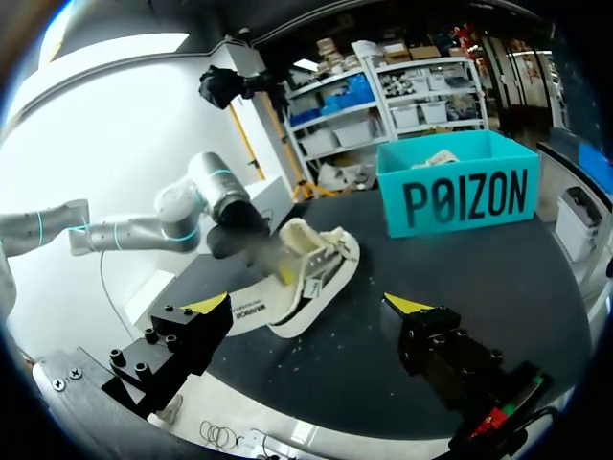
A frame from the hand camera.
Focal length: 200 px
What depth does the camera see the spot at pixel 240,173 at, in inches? 83.9 in.
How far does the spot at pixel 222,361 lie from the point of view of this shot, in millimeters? 301 mm.
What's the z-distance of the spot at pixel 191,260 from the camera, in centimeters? 155.7 cm.
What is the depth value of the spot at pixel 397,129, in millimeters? 1865 mm.
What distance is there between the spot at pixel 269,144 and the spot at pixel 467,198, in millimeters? 2371 mm.
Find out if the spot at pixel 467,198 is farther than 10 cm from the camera Yes.
